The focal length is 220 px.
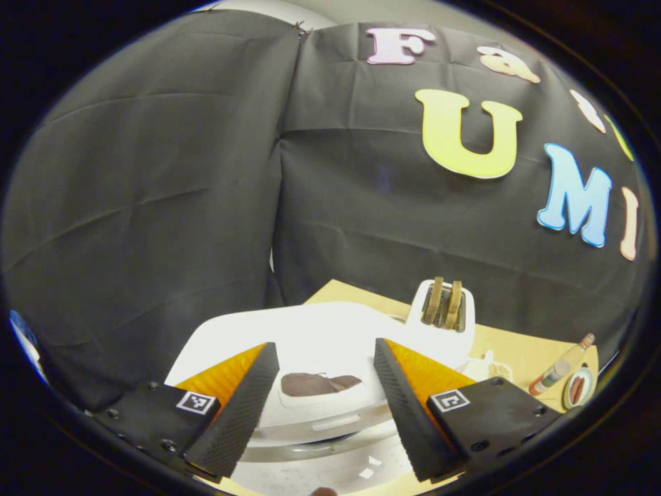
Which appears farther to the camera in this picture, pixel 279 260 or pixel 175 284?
pixel 279 260

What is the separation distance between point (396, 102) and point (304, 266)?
2.223 feet

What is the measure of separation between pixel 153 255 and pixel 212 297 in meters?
0.21

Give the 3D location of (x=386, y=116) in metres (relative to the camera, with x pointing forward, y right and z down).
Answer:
(0.480, 0.155, -0.405)

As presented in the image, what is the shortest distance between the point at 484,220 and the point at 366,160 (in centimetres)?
36.2

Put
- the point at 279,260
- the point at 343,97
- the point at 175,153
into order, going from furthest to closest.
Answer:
the point at 279,260 → the point at 343,97 → the point at 175,153

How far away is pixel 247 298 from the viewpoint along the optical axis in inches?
24.42

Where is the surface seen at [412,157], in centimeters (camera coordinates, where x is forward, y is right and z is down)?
(49.3, 21.3, -26.5)

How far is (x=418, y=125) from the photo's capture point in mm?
452

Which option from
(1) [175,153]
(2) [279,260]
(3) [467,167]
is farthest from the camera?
(2) [279,260]

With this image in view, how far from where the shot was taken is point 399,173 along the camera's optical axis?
20.62 inches

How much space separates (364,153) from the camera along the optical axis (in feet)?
1.78

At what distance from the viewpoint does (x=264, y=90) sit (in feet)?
1.52

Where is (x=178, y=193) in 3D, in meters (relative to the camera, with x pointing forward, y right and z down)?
(0.398, -0.343, -0.145)

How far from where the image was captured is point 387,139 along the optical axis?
50.3cm

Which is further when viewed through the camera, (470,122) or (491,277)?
(491,277)

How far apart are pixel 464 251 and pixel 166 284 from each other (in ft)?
2.51

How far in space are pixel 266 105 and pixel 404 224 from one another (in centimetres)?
55.6

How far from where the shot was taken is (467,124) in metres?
0.39

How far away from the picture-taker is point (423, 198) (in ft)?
1.70

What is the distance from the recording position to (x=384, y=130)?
49.7cm

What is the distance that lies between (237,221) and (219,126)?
0.29 metres

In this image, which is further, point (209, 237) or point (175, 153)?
point (209, 237)
